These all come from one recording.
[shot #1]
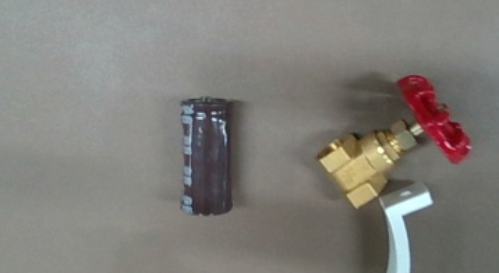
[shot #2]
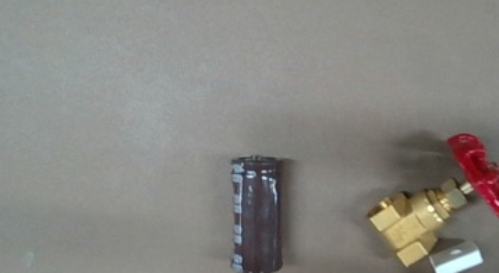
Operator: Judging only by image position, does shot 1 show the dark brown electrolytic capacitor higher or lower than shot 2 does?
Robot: higher
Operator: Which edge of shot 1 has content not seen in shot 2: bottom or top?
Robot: bottom
